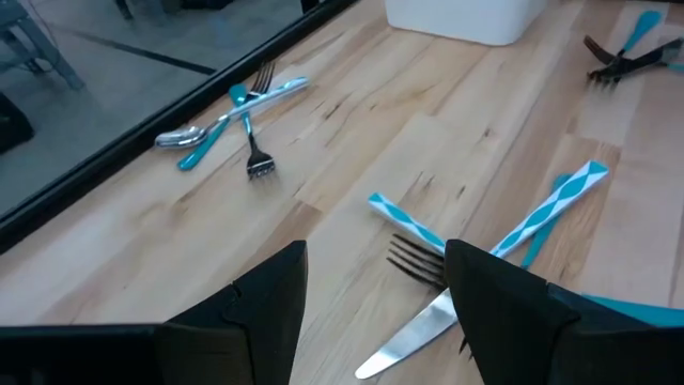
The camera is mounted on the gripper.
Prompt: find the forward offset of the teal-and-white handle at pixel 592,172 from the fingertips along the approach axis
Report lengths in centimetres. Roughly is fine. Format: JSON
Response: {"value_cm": 15}

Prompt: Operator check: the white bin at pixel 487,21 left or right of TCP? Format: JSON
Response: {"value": "right"}

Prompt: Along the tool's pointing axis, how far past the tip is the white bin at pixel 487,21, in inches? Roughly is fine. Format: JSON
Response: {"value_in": 14}

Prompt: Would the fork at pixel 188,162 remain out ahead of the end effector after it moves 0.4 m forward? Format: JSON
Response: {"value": false}

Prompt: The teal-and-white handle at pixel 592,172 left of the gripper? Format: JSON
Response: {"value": false}

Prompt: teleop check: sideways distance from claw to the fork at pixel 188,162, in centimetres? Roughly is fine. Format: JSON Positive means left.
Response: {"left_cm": 17}

